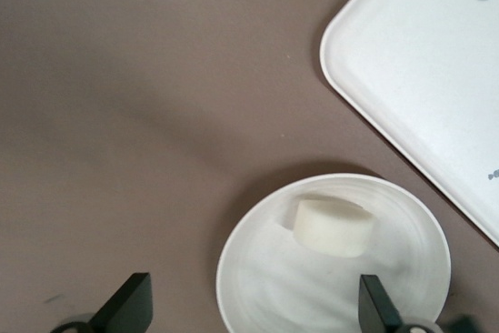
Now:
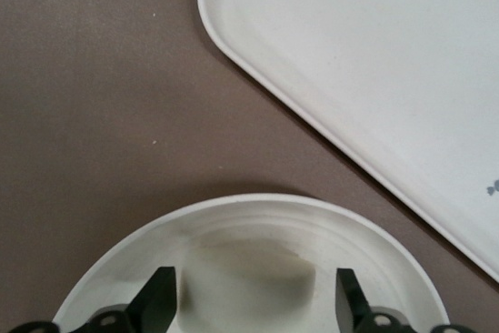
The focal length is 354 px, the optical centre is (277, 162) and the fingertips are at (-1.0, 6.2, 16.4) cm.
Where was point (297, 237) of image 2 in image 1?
[363, 197]
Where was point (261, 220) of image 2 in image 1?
[342, 186]
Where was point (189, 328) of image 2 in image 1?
[298, 240]
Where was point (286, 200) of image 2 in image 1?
[362, 178]
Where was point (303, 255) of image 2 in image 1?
[365, 207]
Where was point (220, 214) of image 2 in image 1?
[319, 182]
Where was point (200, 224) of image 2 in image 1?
[307, 187]
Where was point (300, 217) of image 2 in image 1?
[367, 186]
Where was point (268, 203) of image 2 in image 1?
[350, 178]
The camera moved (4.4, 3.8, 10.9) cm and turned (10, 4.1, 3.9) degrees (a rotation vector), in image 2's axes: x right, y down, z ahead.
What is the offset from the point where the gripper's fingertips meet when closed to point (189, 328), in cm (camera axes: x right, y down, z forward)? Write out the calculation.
In image 1: (298, 240)
Lens distortion: small
Without the rotation = (298, 240) rotated by (-10, -4.1, -3.9) degrees = (281, 307)
Disparity in x = 281 - 189 = 92 px
Pixels from centre = 281 - 277 = 4 px
Depth = (focal length * move right - pixels from centre * move ahead) / disparity = (354 * 4.4 - 4 * 10.9) / 92 = (1557.6 - 43.6) / 92 = 1514 / 92 = 16.5 cm
Right of the camera = (x - centre x) * depth / focal length = (189 - 277) * 16.5 / 354 = -4.1 cm
Down from the camera = (y - centre y) * depth / focal length = (328 - 162) * 16.5 / 354 = 7.7 cm
Offset = (right, down, depth) - fingertips = (-4.1, 7.7, 16.5) - (-1.0, 6.2, 16.4) = (-3.1, 1.5, 0.1) cm
Would closing now pinch that exact spot? maybe
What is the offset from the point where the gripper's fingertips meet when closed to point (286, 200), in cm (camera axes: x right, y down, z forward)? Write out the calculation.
In image 1: (362, 178)
Lens distortion: small
Without the rotation = (362, 178) rotated by (-10, -4.1, -3.9) degrees = (340, 235)
Disparity in x = 340 - 286 = 54 px
Pixels from centre = 340 - 277 = 63 px
Depth = (focal length * move right - pixels from centre * move ahead) / disparity = (354 * 4.4 - 63 * 10.9) / 54 = (1557.6 - 686.7) / 54 = 870.9 / 54 = 16.1 cm
Right of the camera = (x - centre x) * depth / focal length = (286 - 277) * 16.1 / 354 = 0.4 cm
Down from the camera = (y - centre y) * depth / focal length = (200 - 162) * 16.1 / 354 = 1.7 cm
Offset = (right, down, depth) - fingertips = (0.4, 1.7, 16.1) - (-1.0, 6.2, 16.4) = (1.4, -4.5, -0.3) cm
Would closing now pinch that exact spot? no
